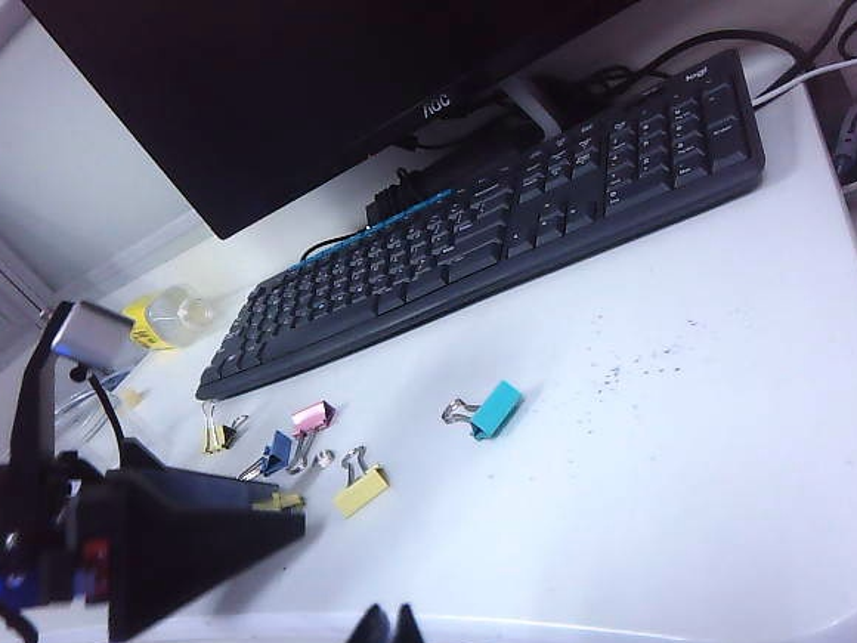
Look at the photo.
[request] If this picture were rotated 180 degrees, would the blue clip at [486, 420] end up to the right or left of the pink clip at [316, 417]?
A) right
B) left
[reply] B)
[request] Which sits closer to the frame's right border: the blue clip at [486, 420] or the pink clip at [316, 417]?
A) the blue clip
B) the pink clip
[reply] A)
